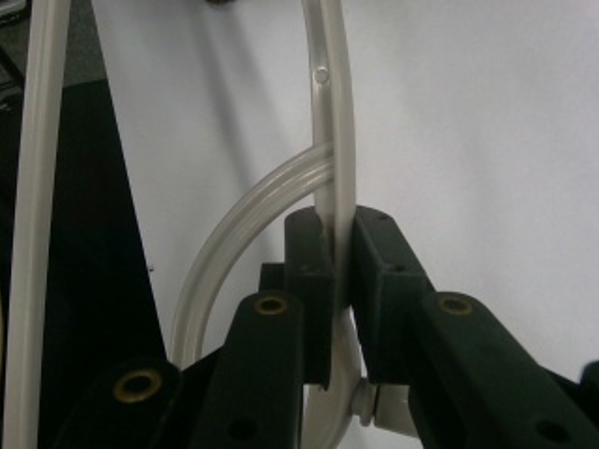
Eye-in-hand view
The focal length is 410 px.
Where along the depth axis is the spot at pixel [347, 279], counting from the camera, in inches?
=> It's 3.6 inches away.
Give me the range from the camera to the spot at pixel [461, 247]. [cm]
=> I'd say 20.0 centimetres.
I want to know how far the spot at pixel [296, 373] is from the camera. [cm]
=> The depth is 5.5 centimetres.
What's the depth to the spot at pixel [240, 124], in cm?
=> Depth: 22.3 centimetres.
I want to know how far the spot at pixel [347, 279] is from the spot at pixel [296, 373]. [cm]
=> My estimate is 3.8 centimetres.
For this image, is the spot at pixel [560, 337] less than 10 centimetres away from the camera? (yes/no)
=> no
